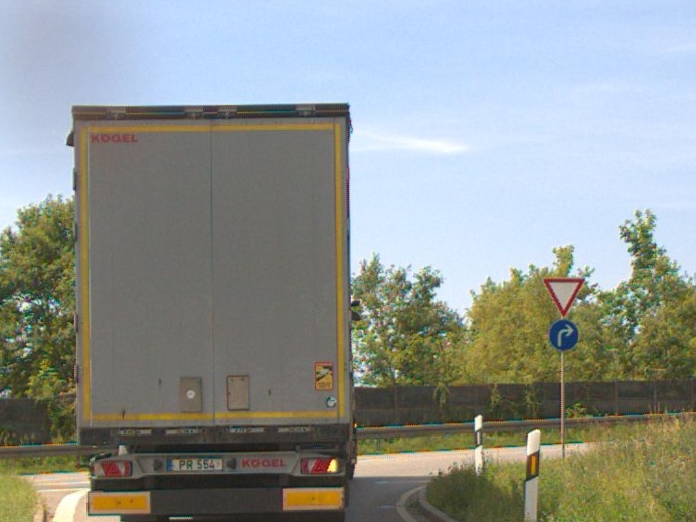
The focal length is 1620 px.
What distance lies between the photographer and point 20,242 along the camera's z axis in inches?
2362

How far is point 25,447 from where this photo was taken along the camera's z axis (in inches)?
1746

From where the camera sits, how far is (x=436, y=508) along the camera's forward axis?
1933 cm

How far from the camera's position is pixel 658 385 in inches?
2387

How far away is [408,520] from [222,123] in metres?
5.91

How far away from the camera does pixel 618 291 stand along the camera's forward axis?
235ft

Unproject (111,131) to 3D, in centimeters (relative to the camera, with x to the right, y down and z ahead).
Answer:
(-216, -113, 1494)

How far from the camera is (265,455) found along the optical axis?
1821 cm

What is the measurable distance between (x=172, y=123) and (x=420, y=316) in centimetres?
4570

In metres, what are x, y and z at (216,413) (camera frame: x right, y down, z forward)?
(-1.19, 1.33, 14.69)

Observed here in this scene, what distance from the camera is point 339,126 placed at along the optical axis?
56.1 feet

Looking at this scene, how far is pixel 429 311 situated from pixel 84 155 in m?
48.4

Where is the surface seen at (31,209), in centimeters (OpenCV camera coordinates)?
(-1163, -176, 5991)

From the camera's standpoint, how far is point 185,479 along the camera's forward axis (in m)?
15.1

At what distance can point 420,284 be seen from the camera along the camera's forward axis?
198 feet
